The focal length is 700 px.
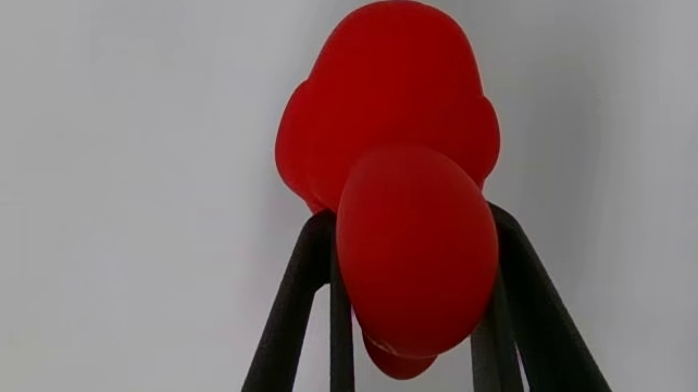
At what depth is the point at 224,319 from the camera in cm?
23.8

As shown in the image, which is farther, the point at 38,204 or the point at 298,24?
the point at 298,24

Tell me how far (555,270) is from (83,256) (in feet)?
0.554

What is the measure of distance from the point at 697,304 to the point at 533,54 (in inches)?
4.56

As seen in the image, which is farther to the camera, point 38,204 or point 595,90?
point 595,90

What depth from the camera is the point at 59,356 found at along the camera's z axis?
227mm

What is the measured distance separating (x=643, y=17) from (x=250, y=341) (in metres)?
0.209

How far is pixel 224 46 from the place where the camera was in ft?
0.891

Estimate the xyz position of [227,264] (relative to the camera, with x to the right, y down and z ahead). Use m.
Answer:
(-0.043, 0.024, 0.244)

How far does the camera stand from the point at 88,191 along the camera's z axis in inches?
9.71

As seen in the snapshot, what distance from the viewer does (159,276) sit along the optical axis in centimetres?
24.0

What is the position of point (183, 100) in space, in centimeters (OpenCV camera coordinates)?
(-6.1, -3.5, 26.2)

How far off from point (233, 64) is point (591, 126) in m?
0.142

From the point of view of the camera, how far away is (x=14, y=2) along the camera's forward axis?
0.266m

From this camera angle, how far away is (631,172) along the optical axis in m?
0.276

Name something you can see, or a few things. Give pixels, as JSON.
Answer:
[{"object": "duck", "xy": [408, 207]}]

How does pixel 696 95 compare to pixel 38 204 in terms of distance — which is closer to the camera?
pixel 38 204

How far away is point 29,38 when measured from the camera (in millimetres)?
262
